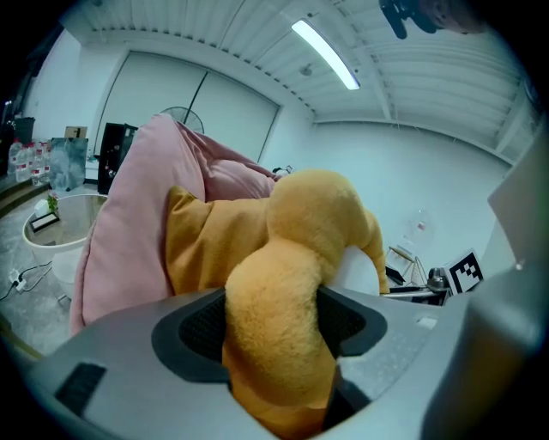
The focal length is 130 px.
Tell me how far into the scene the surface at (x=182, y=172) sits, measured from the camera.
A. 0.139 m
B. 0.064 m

A. 0.139 m

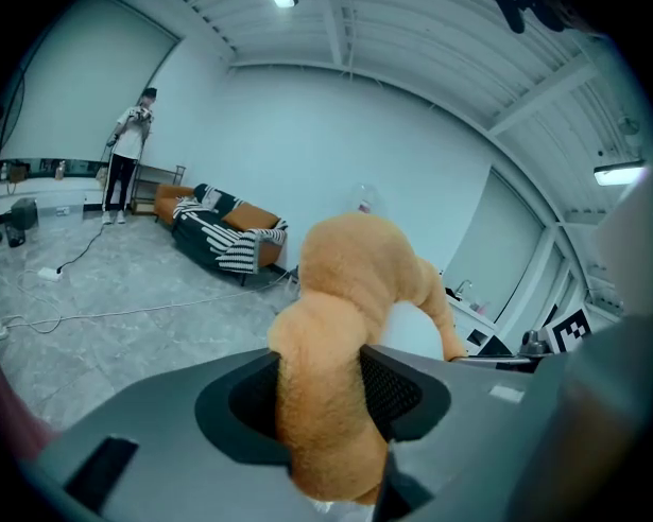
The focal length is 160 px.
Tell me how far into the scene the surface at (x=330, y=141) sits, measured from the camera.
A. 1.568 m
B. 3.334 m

A. 1.568 m

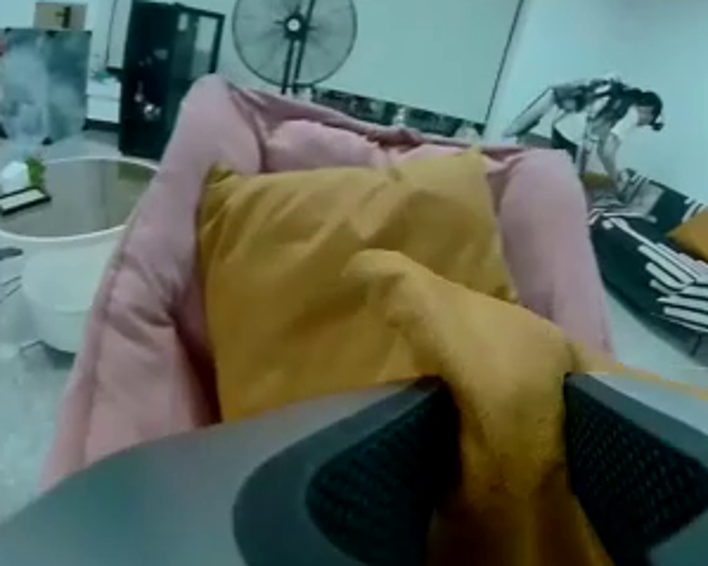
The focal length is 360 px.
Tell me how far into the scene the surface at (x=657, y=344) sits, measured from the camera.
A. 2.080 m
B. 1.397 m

B. 1.397 m

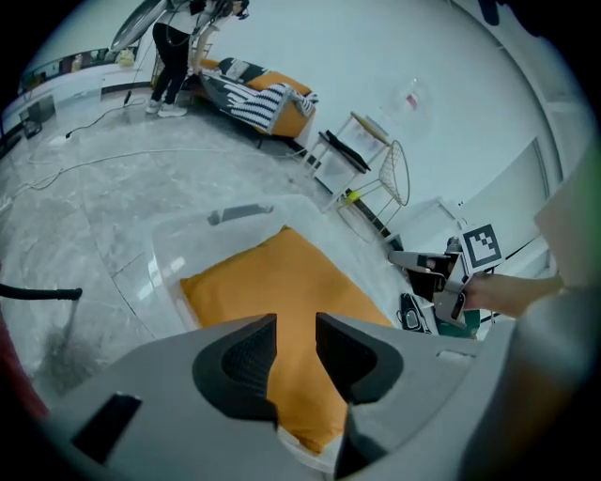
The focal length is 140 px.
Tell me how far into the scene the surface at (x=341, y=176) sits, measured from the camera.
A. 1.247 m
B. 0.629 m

A. 1.247 m

